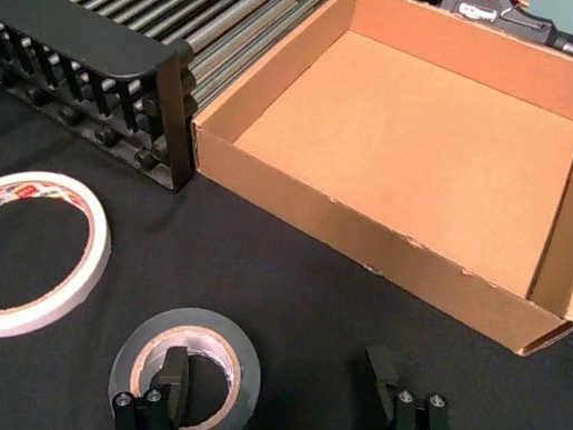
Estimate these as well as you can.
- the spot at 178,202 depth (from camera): 249mm
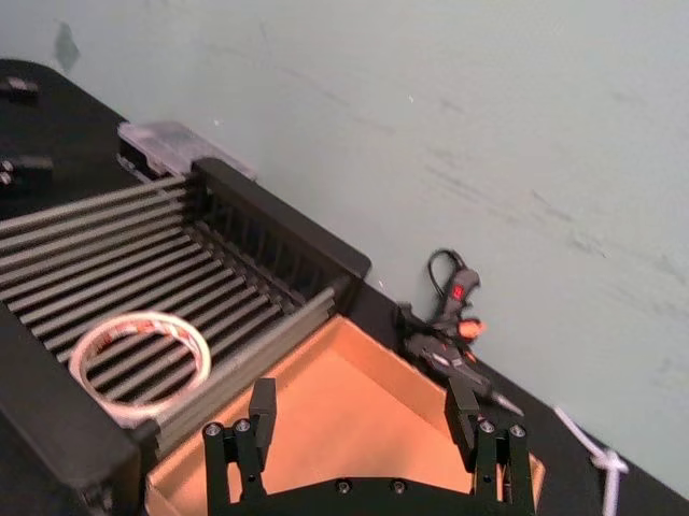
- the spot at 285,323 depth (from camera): 305mm
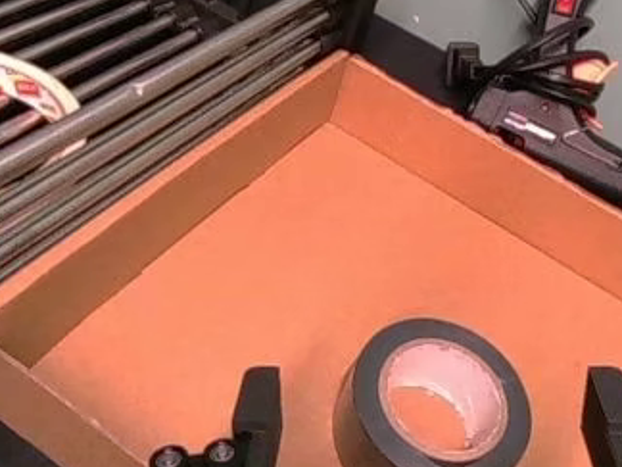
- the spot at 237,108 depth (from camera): 295mm
